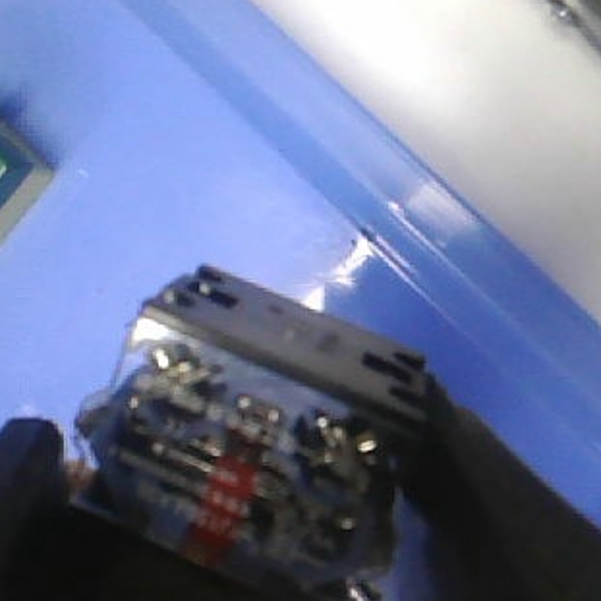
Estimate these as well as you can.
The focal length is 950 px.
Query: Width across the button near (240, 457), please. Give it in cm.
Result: about 3.6 cm
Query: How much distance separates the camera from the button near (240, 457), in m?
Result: about 0.108 m
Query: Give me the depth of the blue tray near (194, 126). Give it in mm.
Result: about 266 mm
